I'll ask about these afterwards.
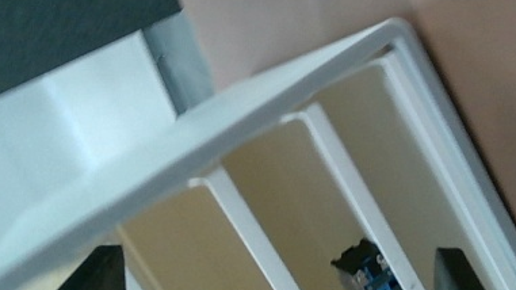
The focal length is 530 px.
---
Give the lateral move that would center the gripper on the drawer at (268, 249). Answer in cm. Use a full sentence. The lateral offset of the drawer at (268, 249) from the gripper fingertips is 1.4 cm to the left.
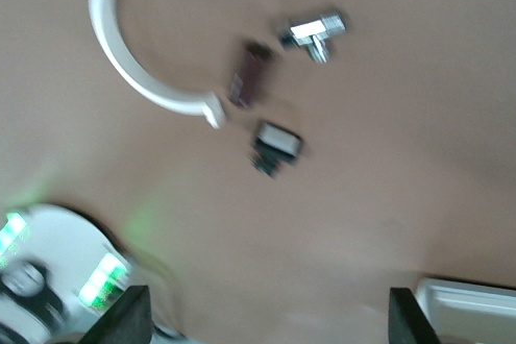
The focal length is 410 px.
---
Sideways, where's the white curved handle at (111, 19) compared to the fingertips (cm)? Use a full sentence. Laterally, the white curved handle at (111, 19) lies away from the gripper tips by 16.9 cm to the left.
